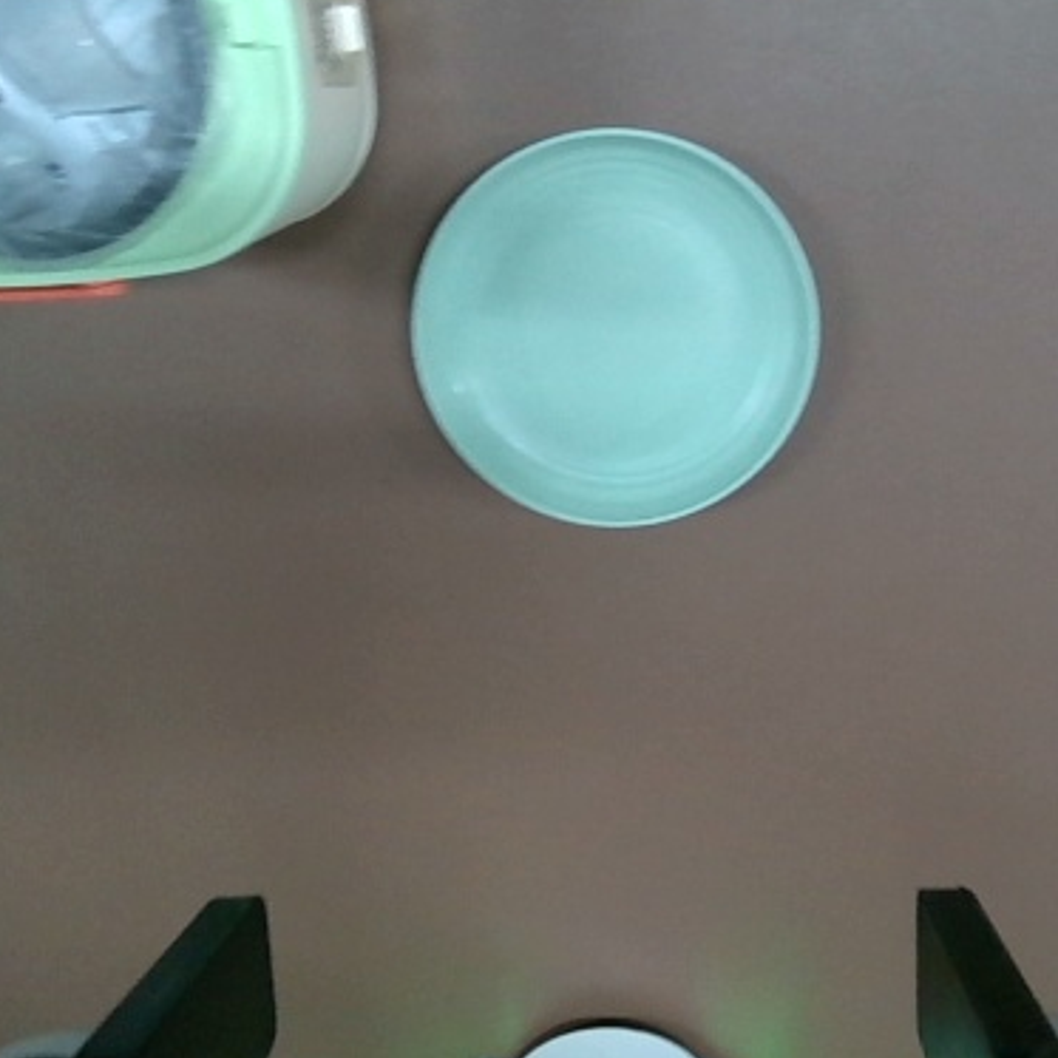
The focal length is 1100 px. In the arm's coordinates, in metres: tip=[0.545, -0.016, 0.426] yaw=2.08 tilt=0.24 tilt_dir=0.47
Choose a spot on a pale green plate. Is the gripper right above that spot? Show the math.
Pale green plate: at (614, 333)
Going straight down, the gripper lands at: (663, 306)
Offset right in the picture: about -0.026 m
Offset up in the picture: about -0.013 m
Picture right, in the arm's axes = (cos(yaw), sin(yaw)) = (cos(2.08), sin(2.08)) = (-0.487, 0.873)
Picture up, in the arm's axes = (-sin(yaw), cos(yaw)) = (-0.873, -0.487)
Move = offset right * picture right + offset up * picture up = -0.026 * (-0.487, 0.873) + (-0.013) * (-0.873, -0.487) = (0.024, -0.016) m
Target = tip + move = (0.545, -0.016) + (0.024, -0.016) = (0.569, -0.032) m
Distance to move = sqrt(0.024^2 + (-0.016)^2) = 0.029 m
Lined up (within 0.02 m)? 0.029 >= 0.02, so no
